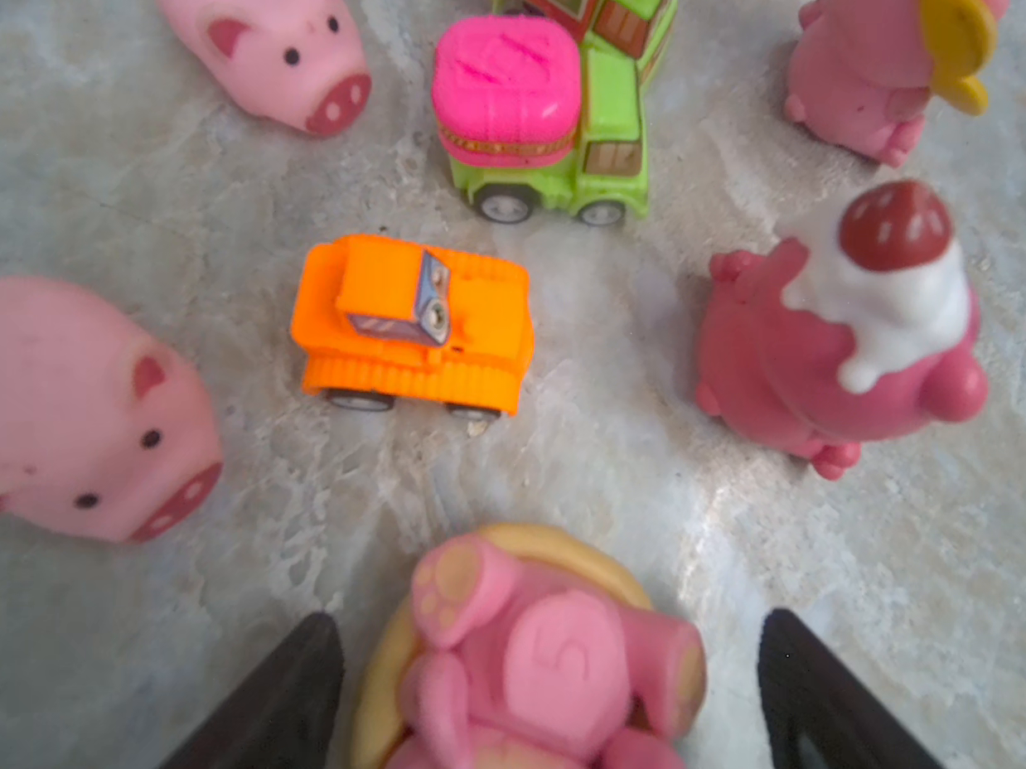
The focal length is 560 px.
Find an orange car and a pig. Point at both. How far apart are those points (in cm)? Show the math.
Orange car: at (411, 320), depth ~ 8.9 cm
Pig: at (69, 409), depth ~ 8.3 cm
Gap in the image plane ~ 5.1 cm
Depth gap = 8.9 - 8.3 = 0.6 cm
Total distance = sqrt(gap in the image plane**2 + depth gap**2) = sqrt(5.1**2 + 0.6**2) = 5.1 cm
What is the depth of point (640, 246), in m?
0.138
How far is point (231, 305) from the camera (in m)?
0.117
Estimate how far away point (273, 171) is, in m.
0.127
